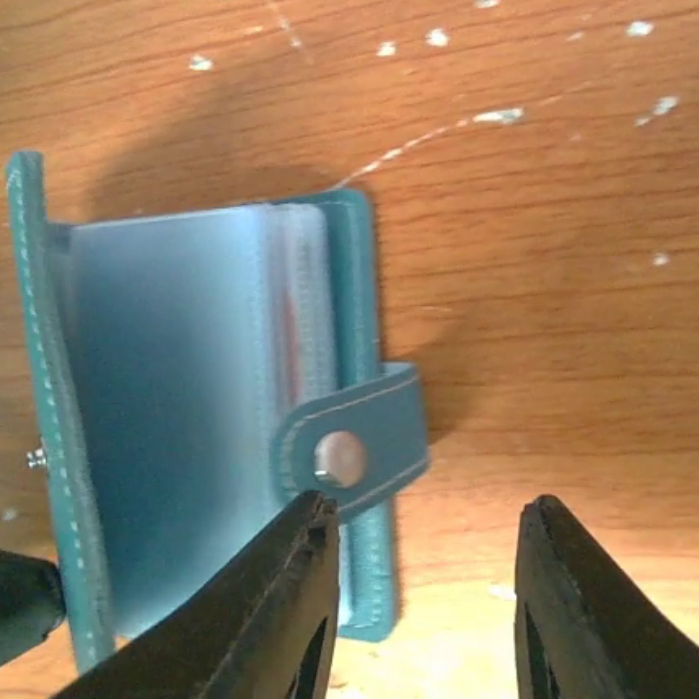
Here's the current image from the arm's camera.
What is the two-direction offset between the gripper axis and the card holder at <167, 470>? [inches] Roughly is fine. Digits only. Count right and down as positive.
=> (-2, 1)
